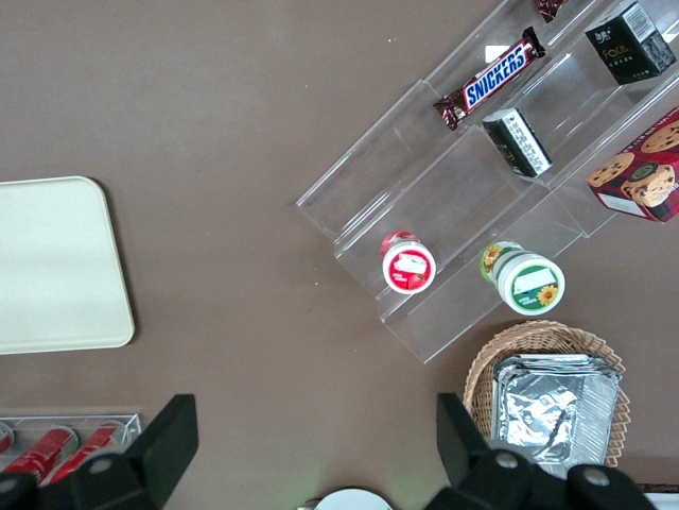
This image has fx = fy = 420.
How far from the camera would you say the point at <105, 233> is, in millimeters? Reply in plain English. The camera sees the point at <105, 233> at a depth of 610mm.
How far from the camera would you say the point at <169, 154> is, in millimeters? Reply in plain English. The camera sees the point at <169, 154> at a depth of 581mm.
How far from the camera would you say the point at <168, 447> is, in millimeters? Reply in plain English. The camera sees the point at <168, 447> at a depth of 119mm.
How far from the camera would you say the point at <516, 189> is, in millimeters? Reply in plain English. The camera sees the point at <516, 189> at a depth of 576mm.
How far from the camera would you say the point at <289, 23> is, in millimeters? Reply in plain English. The camera sees the point at <289, 23> at a depth of 533mm.
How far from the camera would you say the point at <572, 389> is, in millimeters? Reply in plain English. The camera sees the point at <572, 389> at a depth of 585mm.
